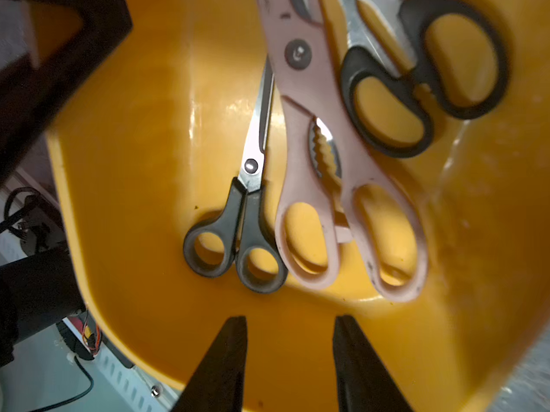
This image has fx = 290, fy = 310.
### To focus on the heaped scissors seen at (240,216) instead of the dark-handled scissors seen at (407,14), should a photographer set the lens nearer or farther?
farther

### Tap the dark-handled scissors seen at (407,14) on its side nearest the heaped scissors seen at (240,216). Does it scoot left or right as the camera sees it?
right

### Between the heaped scissors seen at (240,216) and the dark-handled scissors seen at (407,14), which would min() with key set to pixel x return, the heaped scissors seen at (240,216) or the dark-handled scissors seen at (407,14)?
the heaped scissors

### Would the heaped scissors seen at (240,216) take up less of the picture if it were relocated to the dark-handled scissors seen at (407,14)'s position?
no

